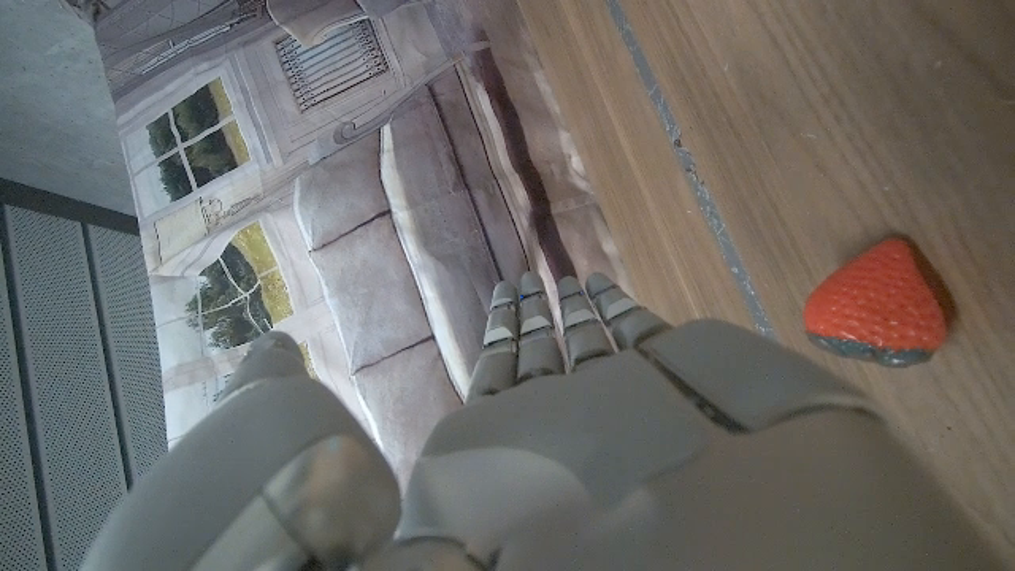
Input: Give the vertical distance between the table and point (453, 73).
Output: 14.3 cm
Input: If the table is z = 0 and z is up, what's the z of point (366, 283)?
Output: 37.1 cm
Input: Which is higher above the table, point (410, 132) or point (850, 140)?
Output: Point (410, 132)
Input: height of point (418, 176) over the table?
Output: 24.5 cm
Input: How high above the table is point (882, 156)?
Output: 0.0 cm
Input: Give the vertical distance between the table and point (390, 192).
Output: 29.1 cm
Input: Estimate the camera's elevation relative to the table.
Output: 15.8 cm
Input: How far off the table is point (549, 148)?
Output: 3.9 cm
